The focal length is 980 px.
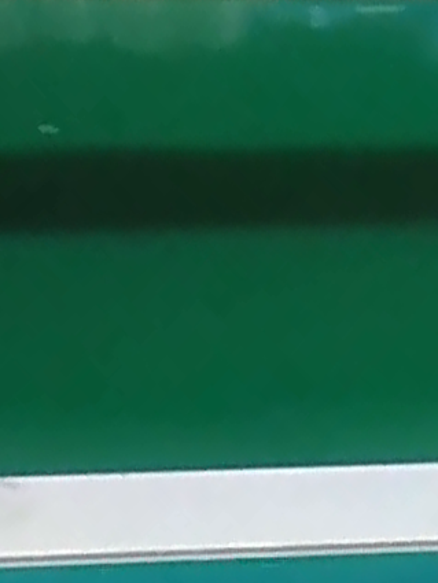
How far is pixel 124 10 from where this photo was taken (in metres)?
0.80

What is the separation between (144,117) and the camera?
0.89 metres

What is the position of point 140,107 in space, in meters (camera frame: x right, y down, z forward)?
(-0.070, -0.166, 0.883)

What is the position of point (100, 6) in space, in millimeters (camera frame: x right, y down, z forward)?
(-96, -233, 800)

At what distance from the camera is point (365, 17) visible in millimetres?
823

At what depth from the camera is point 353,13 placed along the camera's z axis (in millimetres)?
823

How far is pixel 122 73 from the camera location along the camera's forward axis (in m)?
0.86

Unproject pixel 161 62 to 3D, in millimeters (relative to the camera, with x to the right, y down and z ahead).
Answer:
(-50, -198, 846)

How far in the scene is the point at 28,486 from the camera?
447 mm

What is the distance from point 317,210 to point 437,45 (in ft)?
1.06

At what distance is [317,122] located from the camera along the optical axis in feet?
2.96

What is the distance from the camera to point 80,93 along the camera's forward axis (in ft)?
2.89

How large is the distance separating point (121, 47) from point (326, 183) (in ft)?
1.01

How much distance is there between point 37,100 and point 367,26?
30.5cm

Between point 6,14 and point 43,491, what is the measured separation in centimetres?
48.5

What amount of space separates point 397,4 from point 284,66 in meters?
0.11

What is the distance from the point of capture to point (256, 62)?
85.1 centimetres

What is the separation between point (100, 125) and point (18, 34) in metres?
0.11
